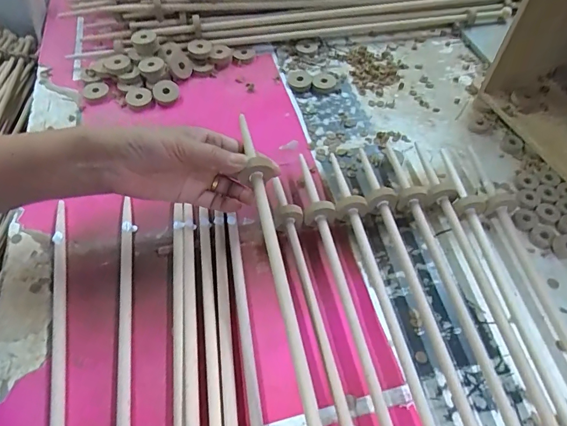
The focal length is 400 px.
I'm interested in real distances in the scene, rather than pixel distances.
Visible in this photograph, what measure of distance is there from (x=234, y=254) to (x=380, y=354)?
16.7 cm

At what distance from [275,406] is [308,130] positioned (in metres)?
0.328

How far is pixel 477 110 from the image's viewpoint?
53.3 cm

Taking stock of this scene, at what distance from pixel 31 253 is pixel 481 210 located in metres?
0.466

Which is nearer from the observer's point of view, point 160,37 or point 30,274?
point 30,274

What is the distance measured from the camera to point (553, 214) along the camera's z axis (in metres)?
0.430

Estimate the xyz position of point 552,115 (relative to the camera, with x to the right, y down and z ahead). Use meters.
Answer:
(0.334, -0.121, 0.496)

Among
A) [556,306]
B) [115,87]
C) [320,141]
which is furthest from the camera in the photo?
[115,87]

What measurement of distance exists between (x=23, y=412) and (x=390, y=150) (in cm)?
44.1

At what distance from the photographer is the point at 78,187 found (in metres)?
0.357

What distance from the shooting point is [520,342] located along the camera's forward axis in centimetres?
36.1

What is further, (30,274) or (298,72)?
(298,72)

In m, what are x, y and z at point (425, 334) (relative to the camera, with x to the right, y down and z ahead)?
(0.128, 0.110, 0.365)

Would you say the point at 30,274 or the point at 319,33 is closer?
the point at 30,274

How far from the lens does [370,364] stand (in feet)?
1.141

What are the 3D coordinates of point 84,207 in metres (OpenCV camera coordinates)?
(-0.221, -0.006, 0.451)

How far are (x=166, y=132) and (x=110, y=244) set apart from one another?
0.468ft

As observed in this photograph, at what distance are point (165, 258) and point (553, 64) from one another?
21.84 inches

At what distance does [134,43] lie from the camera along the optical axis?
57.9 centimetres

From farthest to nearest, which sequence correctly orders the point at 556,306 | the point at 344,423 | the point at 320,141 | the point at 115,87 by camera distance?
the point at 115,87, the point at 320,141, the point at 556,306, the point at 344,423

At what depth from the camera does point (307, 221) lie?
415 millimetres

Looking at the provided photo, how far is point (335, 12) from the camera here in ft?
1.995

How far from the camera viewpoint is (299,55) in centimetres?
61.1
